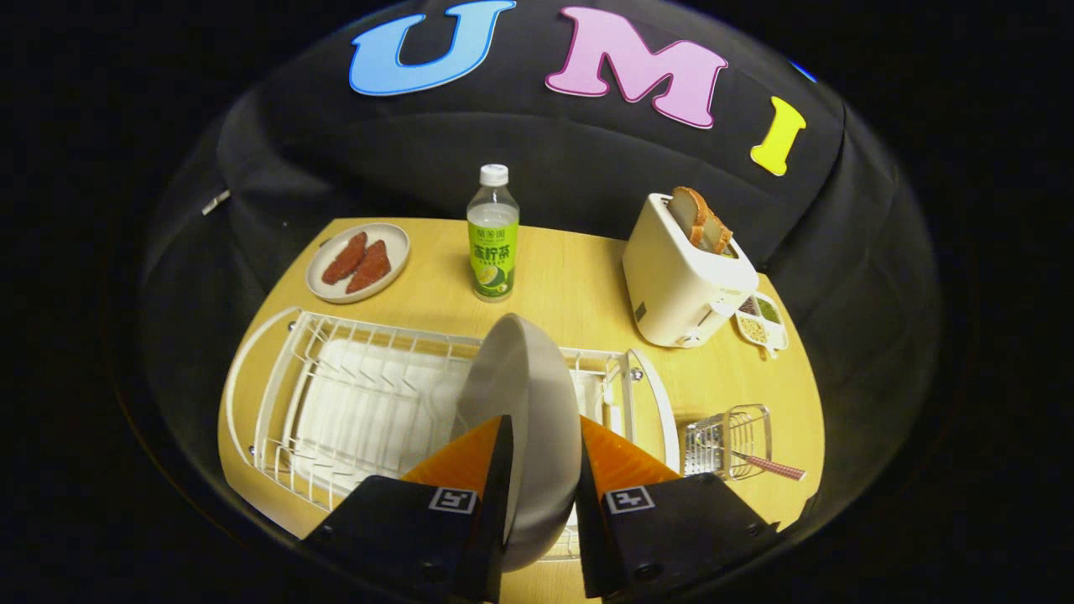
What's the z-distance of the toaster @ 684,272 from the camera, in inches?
That's 11.0 inches.
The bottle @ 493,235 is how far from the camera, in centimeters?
I'd estimate 28.9 centimeters.
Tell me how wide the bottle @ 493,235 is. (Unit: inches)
That'd be about 2.2 inches.
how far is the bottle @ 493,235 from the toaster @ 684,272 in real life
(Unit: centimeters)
I get 21.8 centimeters.
